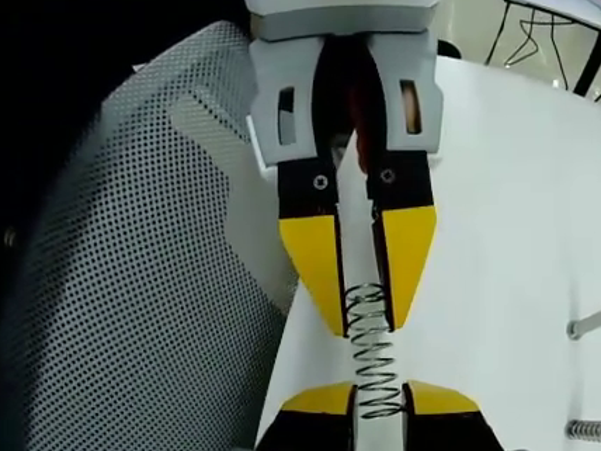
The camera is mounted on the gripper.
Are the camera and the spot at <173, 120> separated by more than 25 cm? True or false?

False

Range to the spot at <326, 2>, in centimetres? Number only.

8.7

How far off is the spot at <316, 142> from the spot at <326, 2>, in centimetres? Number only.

5.6

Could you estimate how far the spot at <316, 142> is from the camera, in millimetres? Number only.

113

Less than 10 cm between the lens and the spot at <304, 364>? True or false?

False

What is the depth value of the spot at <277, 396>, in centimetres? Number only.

18.2

